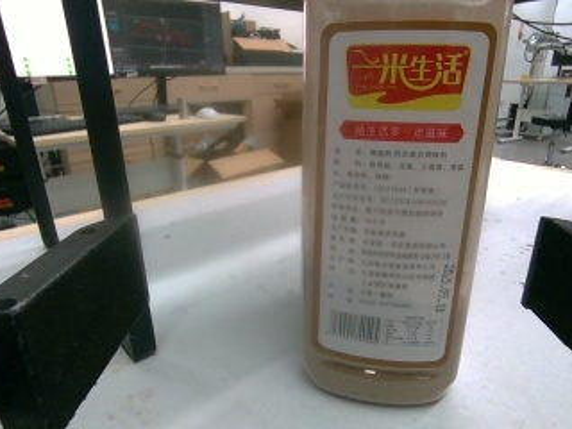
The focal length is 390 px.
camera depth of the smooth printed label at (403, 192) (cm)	13.9
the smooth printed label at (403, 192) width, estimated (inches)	2.1
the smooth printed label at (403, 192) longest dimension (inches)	4.9
